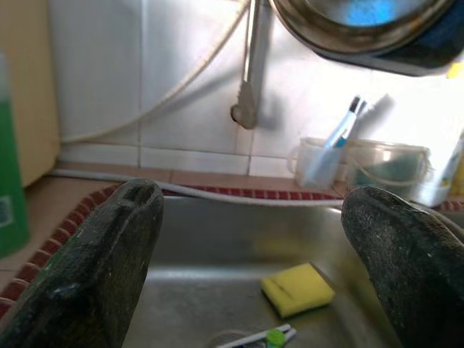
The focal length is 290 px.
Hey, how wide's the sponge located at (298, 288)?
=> 6.9 centimeters.
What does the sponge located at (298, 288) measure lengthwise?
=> 9.9 centimeters.
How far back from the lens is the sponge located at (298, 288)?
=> 45.3 centimeters.
